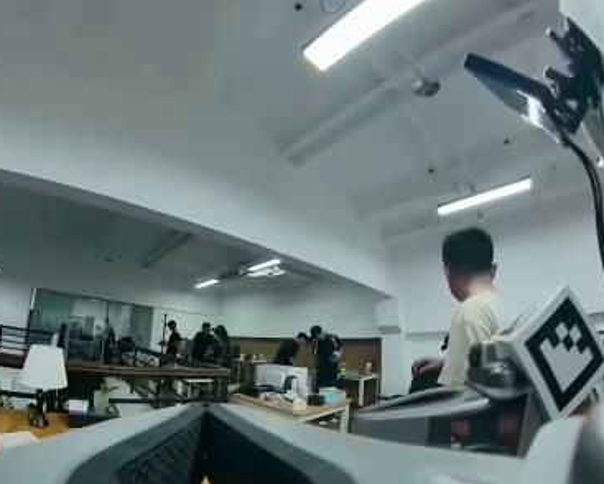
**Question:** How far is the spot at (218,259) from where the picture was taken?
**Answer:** I'd estimate 19.7 ft.

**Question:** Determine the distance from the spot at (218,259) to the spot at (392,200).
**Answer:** Around 13.4 ft.

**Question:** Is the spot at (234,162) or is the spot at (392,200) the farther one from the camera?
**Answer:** That would be the spot at (392,200).

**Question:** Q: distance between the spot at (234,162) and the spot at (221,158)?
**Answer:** Approximately 0.5 ft.

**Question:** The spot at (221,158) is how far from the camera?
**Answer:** The camera is 7.8 ft from the spot at (221,158).

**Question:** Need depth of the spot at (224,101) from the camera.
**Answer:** I'd say 8.6 ft.

